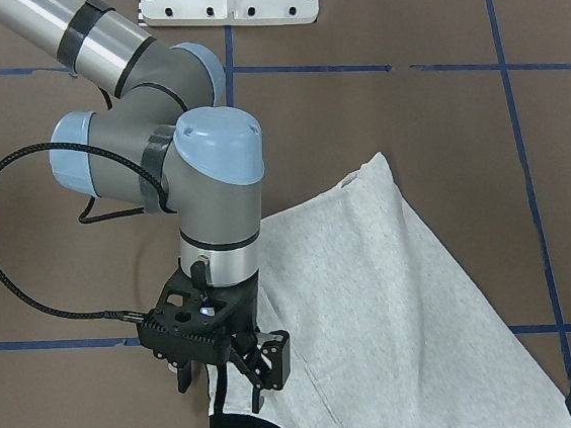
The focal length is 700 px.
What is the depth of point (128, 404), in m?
0.799
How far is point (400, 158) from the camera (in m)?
0.952
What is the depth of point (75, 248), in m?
0.875
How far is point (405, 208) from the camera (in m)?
0.899
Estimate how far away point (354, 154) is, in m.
0.950
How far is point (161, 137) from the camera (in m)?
0.610
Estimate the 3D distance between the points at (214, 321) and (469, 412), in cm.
35.8
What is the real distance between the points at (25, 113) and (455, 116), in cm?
59.4
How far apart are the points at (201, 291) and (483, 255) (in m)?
0.419
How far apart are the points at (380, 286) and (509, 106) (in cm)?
35.4
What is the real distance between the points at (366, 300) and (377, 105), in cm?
29.3
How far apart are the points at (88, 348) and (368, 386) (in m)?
0.329
